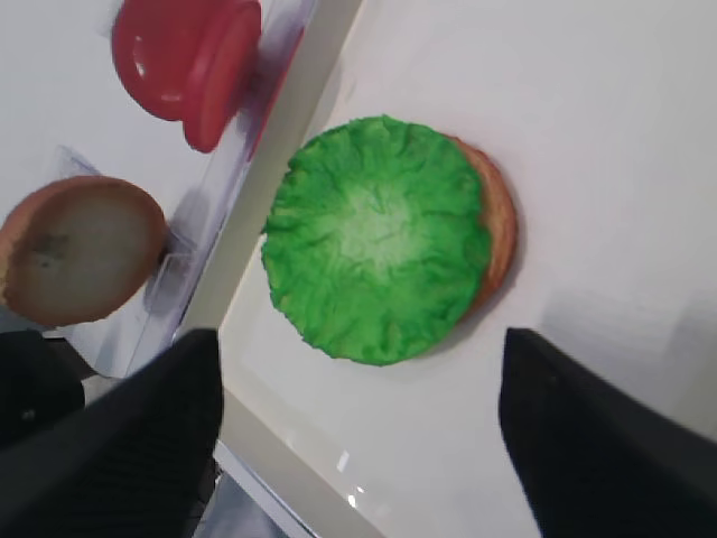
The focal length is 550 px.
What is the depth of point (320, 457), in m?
0.30
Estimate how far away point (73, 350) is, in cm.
42.4
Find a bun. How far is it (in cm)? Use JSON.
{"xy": [500, 221], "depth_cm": 23.2}
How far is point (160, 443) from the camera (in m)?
0.09
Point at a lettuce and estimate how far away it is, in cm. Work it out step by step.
Position in the image: (375, 269)
Edges: (273, 200), (483, 283)
Span in the image = sqrt((483 - 273)**2 + (283 - 200)**2) = 226 px
Actual span ~ 10.1 cm
Depth = focal length * actual span / span in the image = 550 * 10.1 / 226 = 24.6 cm
